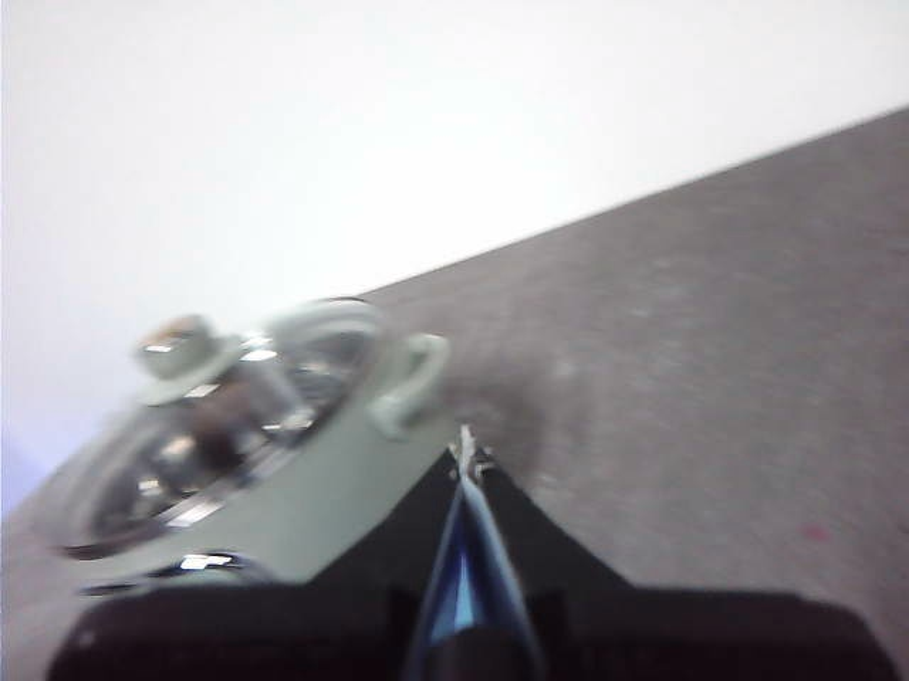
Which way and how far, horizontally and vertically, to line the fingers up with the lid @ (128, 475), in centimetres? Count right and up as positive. (-22.4, -16.8)
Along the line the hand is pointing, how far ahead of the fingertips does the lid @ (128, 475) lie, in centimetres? 25.2
